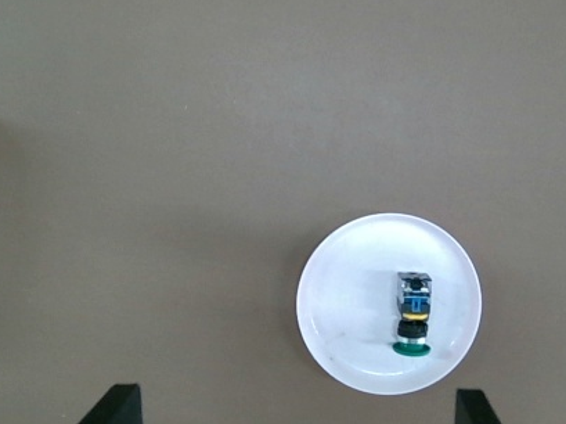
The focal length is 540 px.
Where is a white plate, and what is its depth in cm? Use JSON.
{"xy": [349, 315], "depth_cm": 55.3}
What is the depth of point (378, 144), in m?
0.544
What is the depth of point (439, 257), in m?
0.546
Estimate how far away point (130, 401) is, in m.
0.142
